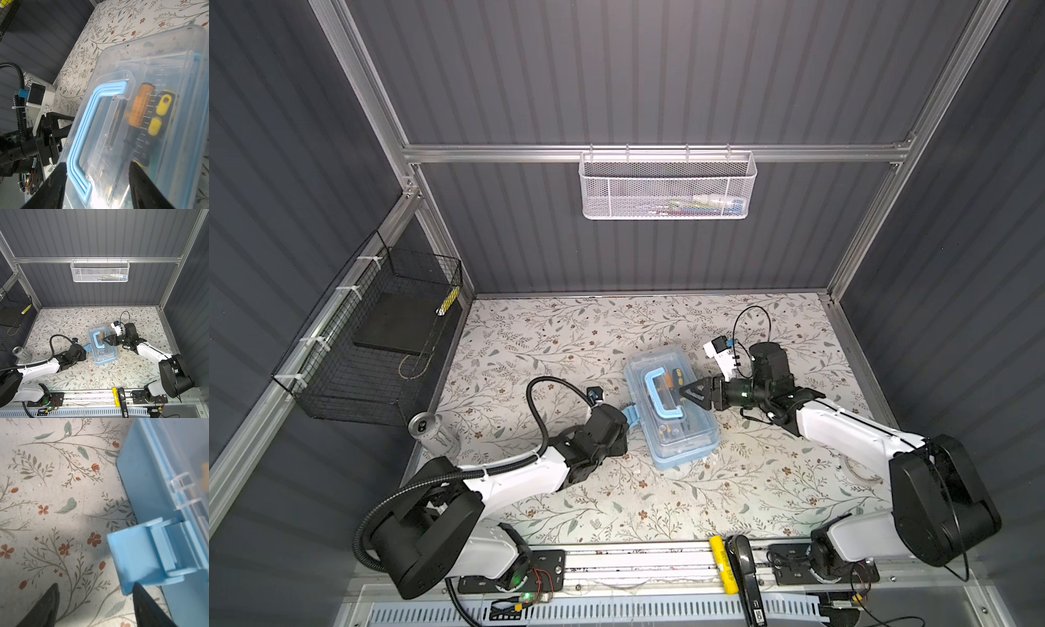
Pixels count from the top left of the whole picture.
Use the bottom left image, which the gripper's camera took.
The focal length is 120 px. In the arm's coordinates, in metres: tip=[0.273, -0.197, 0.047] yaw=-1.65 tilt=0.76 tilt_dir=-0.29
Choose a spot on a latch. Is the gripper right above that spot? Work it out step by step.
Latch: at (136, 555)
Spot straight below the gripper: (87, 581)
Error right in the image ≈ 0.033 m
Error up in the image ≈ 0.025 m
Image right, in the arm's axes = (cos(yaw), sin(yaw)) = (cos(-1.65), sin(-1.65)) = (-0.079, -0.997)
Image up, in the arm's axes = (-sin(yaw), cos(yaw)) = (0.997, -0.079)
Move = error right × image right + error up × image up = 0.033 × (-0.079, -0.997) + 0.025 × (0.997, -0.079) = (0.022, -0.035) m
Goal = tip + move = (0.273, -0.197) + (0.022, -0.035) = (0.295, -0.232) m
Length of the move = √(0.022² + (-0.035)²) = 0.041 m
Lined up (within 0.02 m)? 0.041 ≥ 0.02, so no
